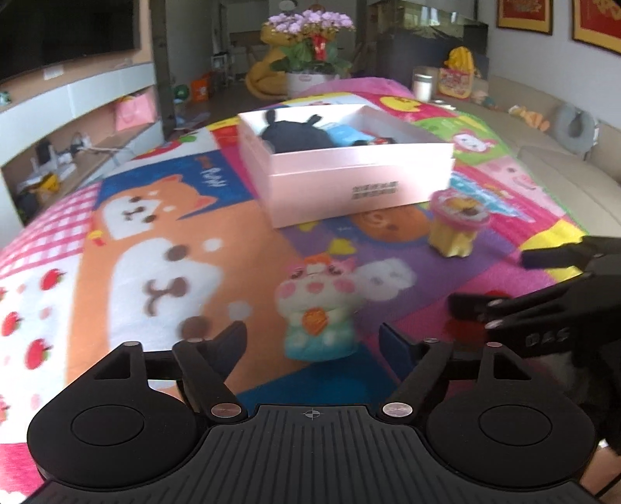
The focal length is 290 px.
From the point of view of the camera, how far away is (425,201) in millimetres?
295

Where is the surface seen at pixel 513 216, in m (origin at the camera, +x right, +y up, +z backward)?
(0.246, 0.048, -0.289)

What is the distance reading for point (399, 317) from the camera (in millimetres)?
180

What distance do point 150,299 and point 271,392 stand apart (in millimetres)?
114

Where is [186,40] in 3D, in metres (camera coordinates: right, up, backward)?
(-1.742, 3.012, -2.957)

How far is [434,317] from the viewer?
0.179m

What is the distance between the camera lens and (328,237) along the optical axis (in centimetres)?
24.3

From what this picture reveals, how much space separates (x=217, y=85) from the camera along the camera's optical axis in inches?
163.44

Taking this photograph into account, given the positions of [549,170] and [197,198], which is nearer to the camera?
[197,198]

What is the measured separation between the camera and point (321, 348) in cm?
13.0

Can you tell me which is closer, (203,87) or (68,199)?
(68,199)

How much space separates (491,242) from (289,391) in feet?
0.751

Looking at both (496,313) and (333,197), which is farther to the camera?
(333,197)

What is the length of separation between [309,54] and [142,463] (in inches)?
55.96

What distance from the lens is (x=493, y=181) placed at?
0.400 meters

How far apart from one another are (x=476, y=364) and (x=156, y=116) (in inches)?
98.00

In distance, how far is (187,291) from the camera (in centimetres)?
19.5
